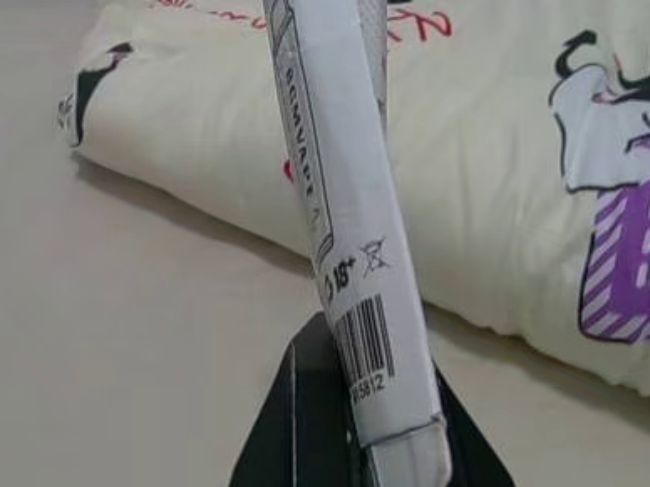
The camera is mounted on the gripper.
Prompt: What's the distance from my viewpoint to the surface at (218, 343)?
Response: 13.6 in

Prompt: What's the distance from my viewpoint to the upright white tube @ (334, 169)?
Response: 3.1 in

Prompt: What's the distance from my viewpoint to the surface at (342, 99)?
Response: 3.2 in

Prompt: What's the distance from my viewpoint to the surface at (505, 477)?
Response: 2.8 in

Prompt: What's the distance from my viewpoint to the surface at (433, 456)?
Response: 2.7 in

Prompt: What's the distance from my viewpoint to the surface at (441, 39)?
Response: 15.6 in

